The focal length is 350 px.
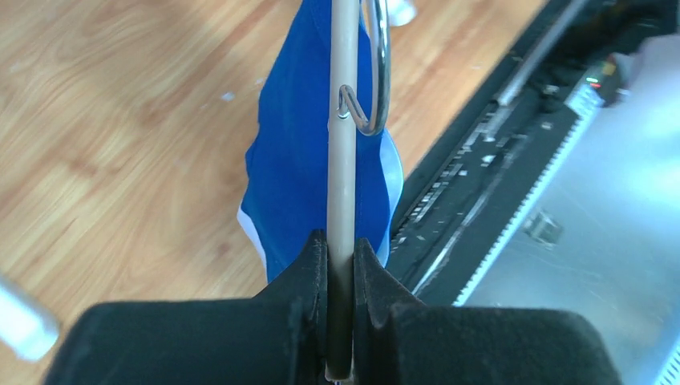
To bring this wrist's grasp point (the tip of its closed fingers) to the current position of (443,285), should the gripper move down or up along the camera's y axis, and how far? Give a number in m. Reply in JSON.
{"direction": "down", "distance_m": 0.096}

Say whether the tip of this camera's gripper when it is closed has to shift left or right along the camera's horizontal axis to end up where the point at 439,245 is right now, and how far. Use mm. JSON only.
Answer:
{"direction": "right", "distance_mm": 121}

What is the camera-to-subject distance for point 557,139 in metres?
0.493

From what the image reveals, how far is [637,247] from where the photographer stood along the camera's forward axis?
0.520 m

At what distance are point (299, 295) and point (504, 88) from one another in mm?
495

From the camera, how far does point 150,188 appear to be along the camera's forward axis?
0.371m

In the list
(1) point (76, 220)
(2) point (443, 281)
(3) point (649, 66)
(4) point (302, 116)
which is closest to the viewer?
(4) point (302, 116)

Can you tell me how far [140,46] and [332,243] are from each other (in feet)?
1.256

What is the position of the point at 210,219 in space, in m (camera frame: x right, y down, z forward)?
(-0.151, 0.026, 0.384)

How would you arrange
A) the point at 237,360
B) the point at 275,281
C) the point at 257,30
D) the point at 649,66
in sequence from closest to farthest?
the point at 237,360 → the point at 275,281 → the point at 257,30 → the point at 649,66

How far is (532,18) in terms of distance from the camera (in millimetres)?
499

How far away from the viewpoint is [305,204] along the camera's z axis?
0.568 ft

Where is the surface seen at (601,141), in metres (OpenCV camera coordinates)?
(0.383, -0.082, 0.514)

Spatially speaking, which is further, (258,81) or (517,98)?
(517,98)

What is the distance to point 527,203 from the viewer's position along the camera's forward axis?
1.565 feet

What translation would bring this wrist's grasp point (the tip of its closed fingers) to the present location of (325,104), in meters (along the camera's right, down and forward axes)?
(-0.008, -0.060, 0.009)

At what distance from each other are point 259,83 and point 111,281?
10.48 inches

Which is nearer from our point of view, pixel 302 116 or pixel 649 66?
pixel 302 116

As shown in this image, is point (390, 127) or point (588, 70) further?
point (588, 70)

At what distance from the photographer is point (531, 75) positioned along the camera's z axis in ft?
1.606

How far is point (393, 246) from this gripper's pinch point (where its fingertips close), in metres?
0.293

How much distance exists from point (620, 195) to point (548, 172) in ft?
0.439

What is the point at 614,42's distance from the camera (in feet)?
1.427

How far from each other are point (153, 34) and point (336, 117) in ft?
1.193

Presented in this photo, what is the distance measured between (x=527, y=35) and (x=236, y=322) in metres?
0.589

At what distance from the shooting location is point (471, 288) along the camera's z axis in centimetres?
45.1

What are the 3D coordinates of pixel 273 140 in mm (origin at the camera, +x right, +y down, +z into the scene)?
(-40, -30, 190)
